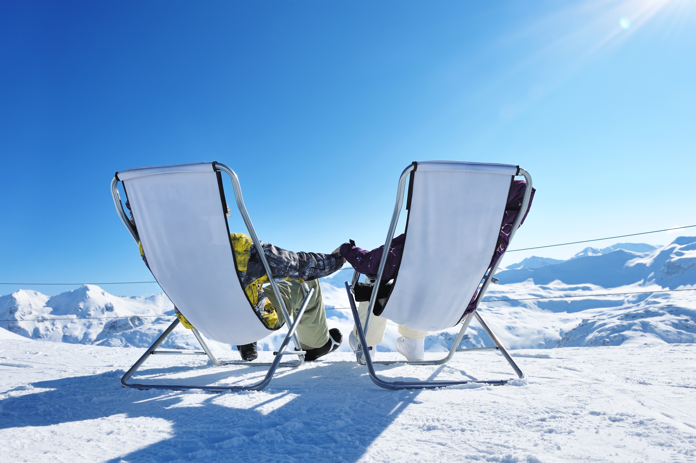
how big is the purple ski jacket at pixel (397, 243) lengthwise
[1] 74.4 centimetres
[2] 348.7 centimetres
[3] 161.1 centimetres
[1]
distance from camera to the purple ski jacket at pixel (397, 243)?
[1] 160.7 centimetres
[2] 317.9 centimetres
[1]
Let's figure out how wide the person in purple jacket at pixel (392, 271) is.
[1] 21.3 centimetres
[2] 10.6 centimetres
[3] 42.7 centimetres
[3]
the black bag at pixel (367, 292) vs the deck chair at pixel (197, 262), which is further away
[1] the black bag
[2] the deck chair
[1]
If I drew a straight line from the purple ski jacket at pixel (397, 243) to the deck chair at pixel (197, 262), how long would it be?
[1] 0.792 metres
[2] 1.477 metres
[1]
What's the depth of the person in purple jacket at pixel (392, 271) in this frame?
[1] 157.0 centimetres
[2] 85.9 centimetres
[1]
